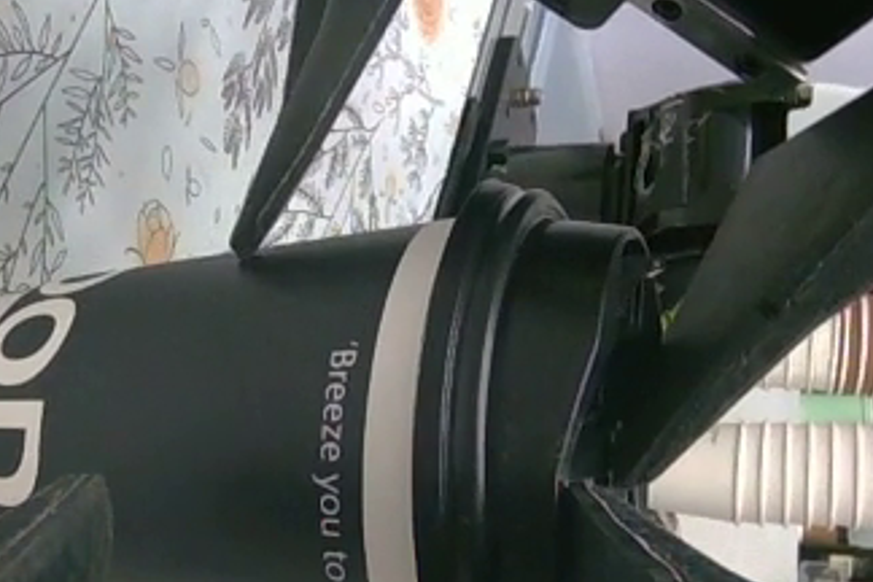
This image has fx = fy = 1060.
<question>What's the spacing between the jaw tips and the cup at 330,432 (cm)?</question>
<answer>1.0cm.</answer>
